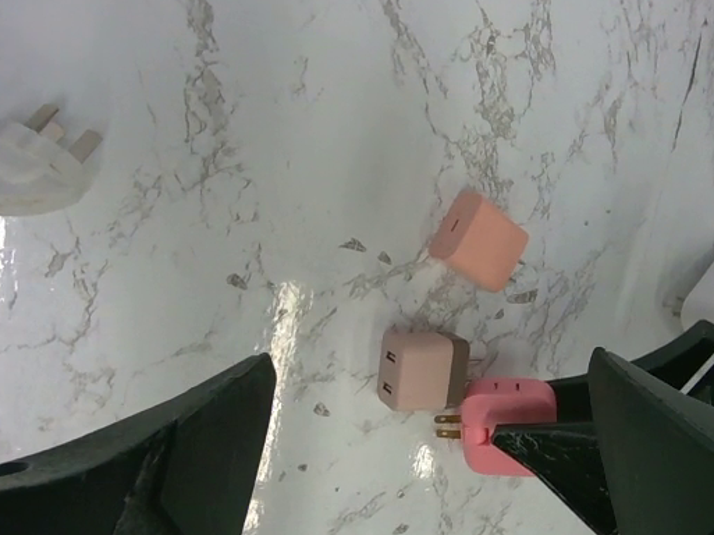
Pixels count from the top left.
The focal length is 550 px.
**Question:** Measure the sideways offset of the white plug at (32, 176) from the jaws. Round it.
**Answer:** left: 14 cm

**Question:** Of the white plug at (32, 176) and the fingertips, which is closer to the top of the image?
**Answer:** the white plug at (32, 176)

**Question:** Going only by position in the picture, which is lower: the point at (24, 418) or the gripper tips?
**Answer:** the point at (24, 418)

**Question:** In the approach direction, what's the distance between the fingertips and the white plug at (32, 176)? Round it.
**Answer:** approx. 7 cm

